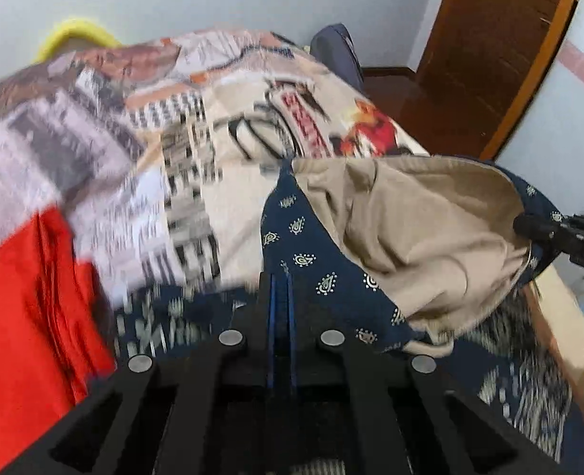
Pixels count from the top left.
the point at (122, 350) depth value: 8 in.
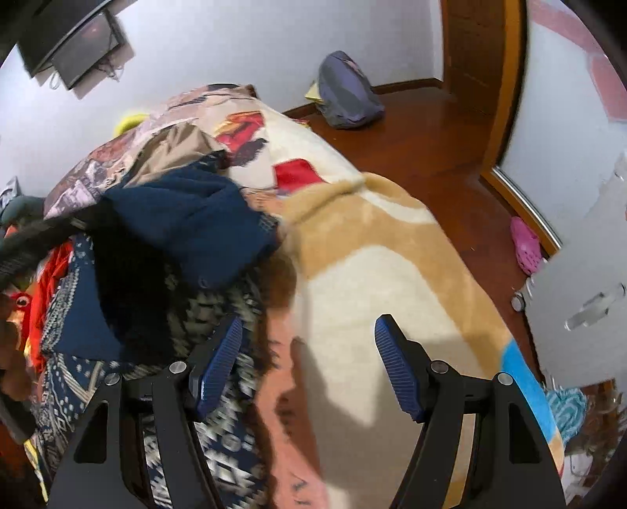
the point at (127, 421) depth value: 2 in.
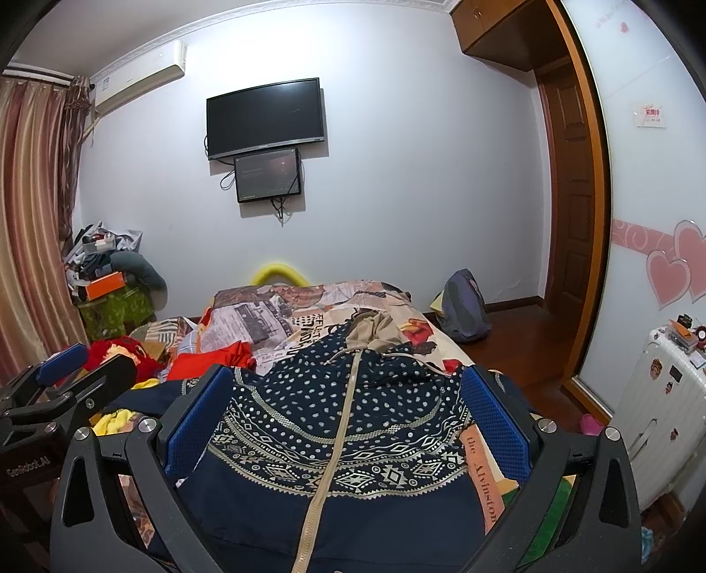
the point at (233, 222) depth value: 62 in.
